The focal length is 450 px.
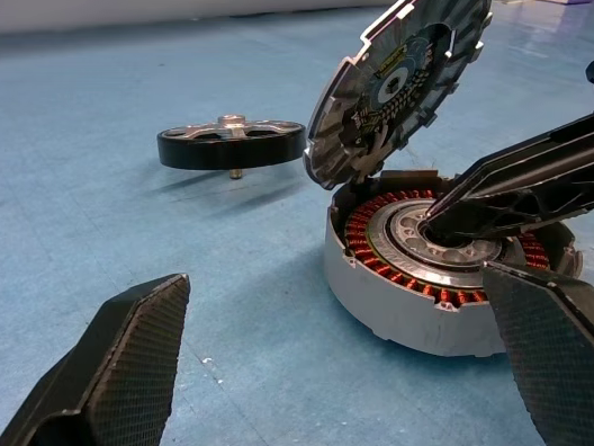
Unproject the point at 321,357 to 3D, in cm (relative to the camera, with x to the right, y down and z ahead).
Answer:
(0.9, 4.9, 16.3)

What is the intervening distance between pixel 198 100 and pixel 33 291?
221 millimetres

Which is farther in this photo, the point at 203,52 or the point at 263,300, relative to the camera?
the point at 203,52

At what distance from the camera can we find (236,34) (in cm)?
52.8

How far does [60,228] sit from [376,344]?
0.159 meters

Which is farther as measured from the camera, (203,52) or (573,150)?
(203,52)

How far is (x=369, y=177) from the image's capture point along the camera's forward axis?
200 millimetres

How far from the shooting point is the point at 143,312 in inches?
3.09

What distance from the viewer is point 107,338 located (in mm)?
71

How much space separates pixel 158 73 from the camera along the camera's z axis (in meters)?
0.399

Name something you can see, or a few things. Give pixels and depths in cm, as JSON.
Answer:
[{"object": "round silver-grey motor housing", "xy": [405, 310], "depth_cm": 14.8}]

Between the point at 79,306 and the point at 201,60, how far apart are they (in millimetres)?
331

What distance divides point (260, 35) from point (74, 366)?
52.9 centimetres

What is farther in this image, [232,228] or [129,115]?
[129,115]

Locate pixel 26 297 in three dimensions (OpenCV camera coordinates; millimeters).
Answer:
(-109, 30, 177)

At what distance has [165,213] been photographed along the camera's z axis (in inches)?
9.12

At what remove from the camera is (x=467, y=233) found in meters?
0.160

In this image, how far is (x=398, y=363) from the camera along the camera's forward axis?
16.2 cm
